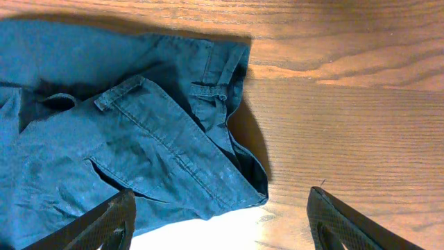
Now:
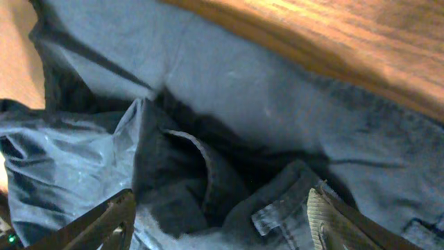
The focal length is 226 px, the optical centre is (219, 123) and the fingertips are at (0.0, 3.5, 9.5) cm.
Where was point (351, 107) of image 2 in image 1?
[143, 41]
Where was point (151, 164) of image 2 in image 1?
[31, 117]
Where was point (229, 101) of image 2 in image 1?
[83, 66]
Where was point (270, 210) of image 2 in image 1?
[105, 95]
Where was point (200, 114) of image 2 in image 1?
[70, 85]
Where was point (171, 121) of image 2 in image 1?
[49, 96]
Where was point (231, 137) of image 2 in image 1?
[94, 89]
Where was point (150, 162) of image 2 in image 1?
[31, 116]
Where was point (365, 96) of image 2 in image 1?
[151, 34]
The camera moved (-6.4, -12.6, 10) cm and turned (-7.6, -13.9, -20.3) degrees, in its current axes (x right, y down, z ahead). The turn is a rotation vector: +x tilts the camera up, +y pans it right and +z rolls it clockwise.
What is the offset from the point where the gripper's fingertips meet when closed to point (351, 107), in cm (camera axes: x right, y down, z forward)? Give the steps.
Same point in image 1: (143, 41)
Lens distortion: small
Corrected for the turn = (143, 41) rotated by (7.6, 13.9, 20.3) degrees = (235, -3)
Disparity in x = 235 − 351 = -116 px
Pixels from centre = 235 − 219 = 16 px
Depth = (focal length × move right − pixels from centre × move ahead) ÷ disparity = (226 × (-6.4) − 16 × 10) ÷ (-116) = (-1446.4 − 160) ÷ (-116) = -1606.4 ÷ (-116) = 13.8 cm
Right of the camera = (x − centre x) × depth ÷ focal length = (351 − 219) × 13.8 ÷ 226 = 8.1 cm
Down from the camera = (y − centre y) × depth ÷ focal length = (107 − 123) × 13.8 ÷ 226 = -1.0 cm
Offset = (right, down, depth) − fingertips = (8.1, -1.0, 13.8) − (0.0, 3.5, 9.5) = (8.1, -4.5, 4.3) cm
Would the fingertips close on that exact spot? no
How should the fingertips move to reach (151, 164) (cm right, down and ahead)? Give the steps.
Same point in image 1: (31, 117)
Lens distortion: small
Corrected for the turn = (31, 117) rotated by (7.6, 13.9, 20.3) degrees = (121, 42)
Disparity in y = 42 − 164 = -122 px
Pixels from centre = 42 − 123 = -81 px
Depth = (focal length × move down − pixels from centre × move ahead) ÷ disparity = (226 × (-12.6) − (-81) × 10) ÷ (-122) = (-2847.6 − (-810)) ÷ (-122) = -2037.6 ÷ (-122) = 16.7 cm
Right of the camera = (x − centre x) × depth ÷ focal length = (151 − 219) × 16.7 ÷ 226 = -5.0 cm
Down from the camera = (y − centre y) × depth ÷ focal length = (164 − 123) × 16.7 ÷ 226 = 3.0 cm
Offset = (right, down, depth) − fingertips = (-5.0, 3.0, 16.7) − (0.0, 3.5, 9.5) = (-5.0, -0.5, 7.2) cm
Would the fingertips close on that exact spot? no
